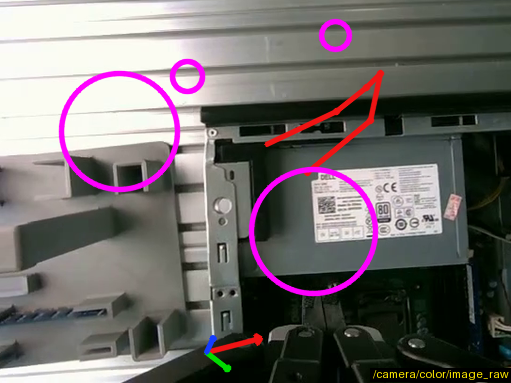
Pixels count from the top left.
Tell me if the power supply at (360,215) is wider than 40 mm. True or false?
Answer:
True
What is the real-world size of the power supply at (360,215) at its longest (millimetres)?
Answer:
114 mm
